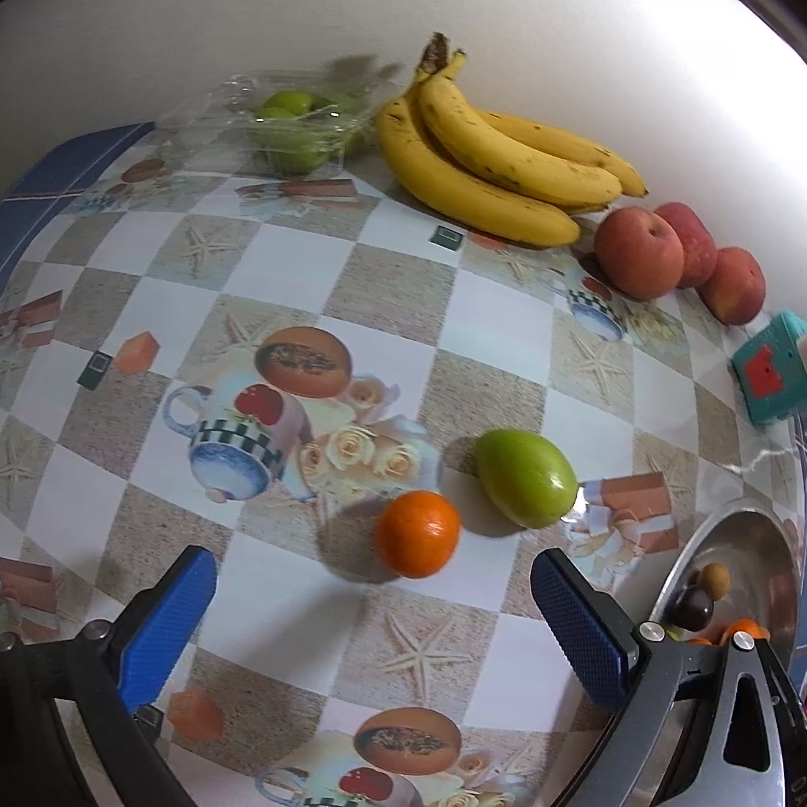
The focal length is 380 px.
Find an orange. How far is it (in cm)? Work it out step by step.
Pixel: (417, 533)
Edges: (392, 571), (442, 496)
Apparent size = sqrt((442 - 392)^2 + (571 - 496)^2) = 90 px
True size: about 3.6 cm
Depth = focal length * true size / apparent size = 380 * 3.6 / 90 = 15.2 cm
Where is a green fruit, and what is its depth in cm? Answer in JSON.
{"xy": [527, 477], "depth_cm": 15.0}
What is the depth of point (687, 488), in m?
0.19
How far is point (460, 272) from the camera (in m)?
0.22
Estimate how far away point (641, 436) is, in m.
0.19
